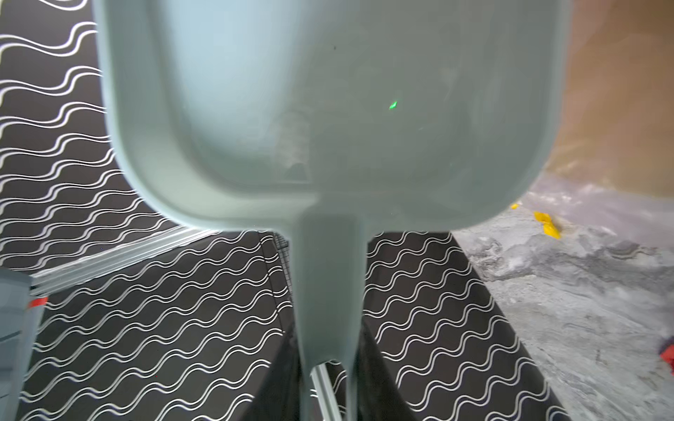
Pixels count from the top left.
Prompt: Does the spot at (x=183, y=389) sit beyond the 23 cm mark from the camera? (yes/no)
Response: yes

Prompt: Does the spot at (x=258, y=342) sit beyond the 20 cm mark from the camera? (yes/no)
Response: yes

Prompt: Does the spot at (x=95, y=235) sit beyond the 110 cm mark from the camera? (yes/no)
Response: no

